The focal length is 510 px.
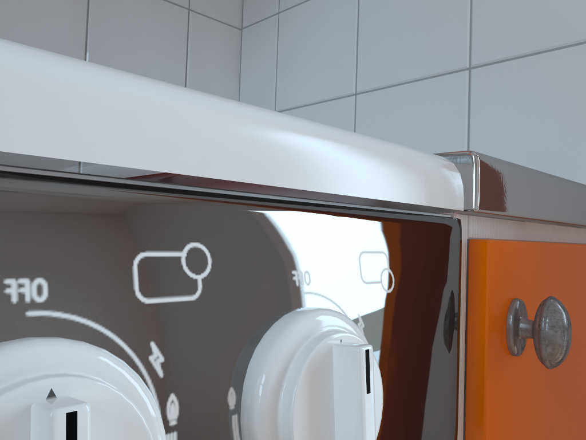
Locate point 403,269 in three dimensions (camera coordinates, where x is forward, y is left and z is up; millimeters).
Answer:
(215, -53, -23)

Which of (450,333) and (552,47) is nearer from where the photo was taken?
(450,333)

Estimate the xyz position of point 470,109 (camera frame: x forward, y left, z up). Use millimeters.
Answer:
(654, -249, 135)

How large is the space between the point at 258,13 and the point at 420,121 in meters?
0.45

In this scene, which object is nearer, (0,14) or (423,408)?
(423,408)

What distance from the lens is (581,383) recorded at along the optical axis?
0.38 meters

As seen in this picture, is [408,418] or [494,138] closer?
[408,418]

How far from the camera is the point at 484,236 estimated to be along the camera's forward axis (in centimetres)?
30

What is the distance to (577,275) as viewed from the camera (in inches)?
15.0

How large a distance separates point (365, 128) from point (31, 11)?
20.8 inches

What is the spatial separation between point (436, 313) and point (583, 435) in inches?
10.0

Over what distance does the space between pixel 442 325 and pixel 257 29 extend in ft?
2.82

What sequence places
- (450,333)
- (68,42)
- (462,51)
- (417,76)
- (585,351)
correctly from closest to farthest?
(450,333) → (585,351) → (462,51) → (417,76) → (68,42)

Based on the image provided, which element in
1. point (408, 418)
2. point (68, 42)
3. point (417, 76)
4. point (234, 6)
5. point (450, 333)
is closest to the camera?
point (408, 418)

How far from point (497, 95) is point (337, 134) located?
0.51 metres

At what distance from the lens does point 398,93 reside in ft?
2.42

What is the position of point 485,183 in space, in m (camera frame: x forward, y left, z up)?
(0.28, -0.11, 0.02)

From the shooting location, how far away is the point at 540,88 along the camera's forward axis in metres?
0.59

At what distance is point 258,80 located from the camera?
972mm

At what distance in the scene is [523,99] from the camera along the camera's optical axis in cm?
61

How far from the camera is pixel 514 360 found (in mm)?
302

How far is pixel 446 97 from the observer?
681 millimetres

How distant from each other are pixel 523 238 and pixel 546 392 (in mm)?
103
